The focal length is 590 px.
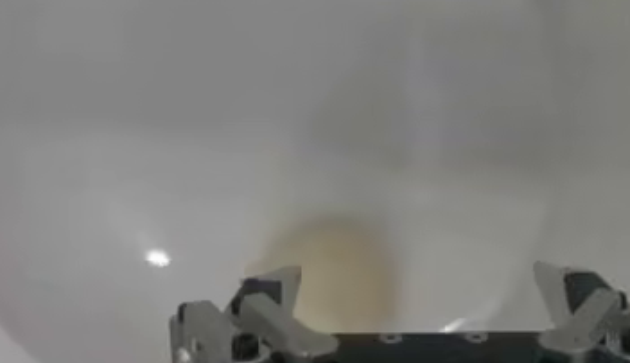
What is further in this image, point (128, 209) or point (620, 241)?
point (620, 241)

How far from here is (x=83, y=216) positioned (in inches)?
12.49

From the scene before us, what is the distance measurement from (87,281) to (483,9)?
0.833ft

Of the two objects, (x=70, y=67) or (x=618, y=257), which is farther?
(x=618, y=257)

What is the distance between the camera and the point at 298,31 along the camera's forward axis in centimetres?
31.4

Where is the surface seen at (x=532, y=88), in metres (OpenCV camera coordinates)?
(0.125, -0.053, 0.326)

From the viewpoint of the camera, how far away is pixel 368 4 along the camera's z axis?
31.4cm

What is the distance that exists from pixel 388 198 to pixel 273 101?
0.270 feet

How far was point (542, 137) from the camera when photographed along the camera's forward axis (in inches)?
13.12

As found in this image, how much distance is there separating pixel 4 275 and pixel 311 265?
5.96 inches

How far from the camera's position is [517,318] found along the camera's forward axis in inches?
13.67

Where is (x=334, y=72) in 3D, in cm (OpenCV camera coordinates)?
(1.1, -5.9, 31.9)

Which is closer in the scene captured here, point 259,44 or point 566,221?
point 259,44

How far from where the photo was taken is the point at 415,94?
32.3cm

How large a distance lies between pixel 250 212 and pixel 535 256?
0.168 metres

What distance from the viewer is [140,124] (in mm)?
313

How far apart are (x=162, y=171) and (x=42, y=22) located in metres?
0.091

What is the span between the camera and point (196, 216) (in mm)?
322

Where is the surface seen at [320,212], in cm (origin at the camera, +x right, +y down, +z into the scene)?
(0.4, 1.7, 32.7)

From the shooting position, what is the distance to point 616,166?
34.5 cm

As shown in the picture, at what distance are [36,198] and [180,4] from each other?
0.120 metres
